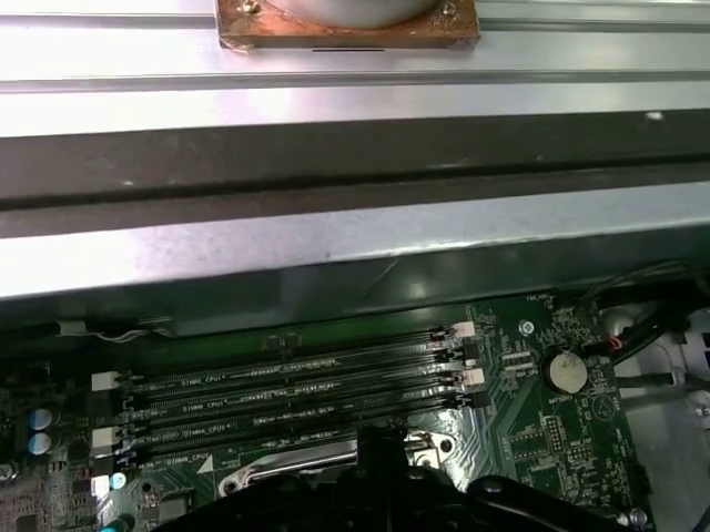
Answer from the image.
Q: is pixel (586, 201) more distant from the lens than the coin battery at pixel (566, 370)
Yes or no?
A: no
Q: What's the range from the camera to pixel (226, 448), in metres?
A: 0.185 m
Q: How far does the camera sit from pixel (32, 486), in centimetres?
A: 17.0 cm
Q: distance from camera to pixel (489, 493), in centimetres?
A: 10.5 cm
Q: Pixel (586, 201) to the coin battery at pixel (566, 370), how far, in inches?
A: 6.9 in
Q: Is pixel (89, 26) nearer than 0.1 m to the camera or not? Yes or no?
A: no
